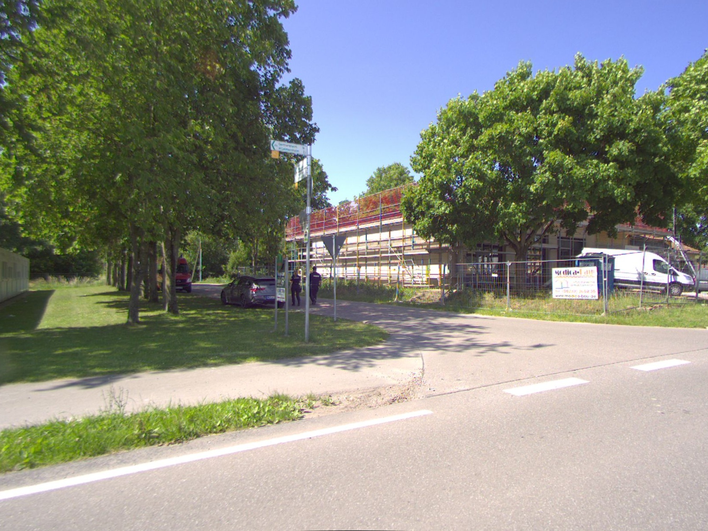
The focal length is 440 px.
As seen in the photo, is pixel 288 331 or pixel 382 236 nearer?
pixel 288 331

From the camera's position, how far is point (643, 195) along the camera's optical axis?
17776 millimetres

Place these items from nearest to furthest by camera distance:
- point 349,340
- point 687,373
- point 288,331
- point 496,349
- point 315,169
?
point 687,373 < point 496,349 < point 349,340 < point 288,331 < point 315,169

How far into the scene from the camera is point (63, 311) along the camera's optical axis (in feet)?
56.9

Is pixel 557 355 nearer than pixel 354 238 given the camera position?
Yes

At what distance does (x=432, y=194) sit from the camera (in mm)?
20534

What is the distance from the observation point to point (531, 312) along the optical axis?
15226mm

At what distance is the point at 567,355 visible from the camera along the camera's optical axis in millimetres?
7673

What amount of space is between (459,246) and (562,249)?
56.5 feet

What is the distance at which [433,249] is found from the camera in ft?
81.1

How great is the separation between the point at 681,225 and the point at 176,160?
57.5m

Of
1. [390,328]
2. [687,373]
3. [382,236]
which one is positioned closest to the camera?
[687,373]

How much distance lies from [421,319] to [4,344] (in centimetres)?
1057

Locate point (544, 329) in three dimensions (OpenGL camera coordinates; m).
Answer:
(4.80, -1.55, -10.95)

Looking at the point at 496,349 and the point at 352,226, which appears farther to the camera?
the point at 352,226

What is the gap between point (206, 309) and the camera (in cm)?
1682

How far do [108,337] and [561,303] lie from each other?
13.7 metres

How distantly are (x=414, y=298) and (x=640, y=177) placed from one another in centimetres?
1081

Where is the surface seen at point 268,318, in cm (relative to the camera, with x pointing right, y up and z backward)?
(-269, -161, -1374)

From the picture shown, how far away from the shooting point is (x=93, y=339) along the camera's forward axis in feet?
32.8

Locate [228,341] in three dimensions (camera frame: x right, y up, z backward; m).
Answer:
(-2.65, -1.55, -9.23)

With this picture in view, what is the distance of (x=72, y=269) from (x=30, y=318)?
4492 centimetres

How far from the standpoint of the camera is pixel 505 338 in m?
9.41
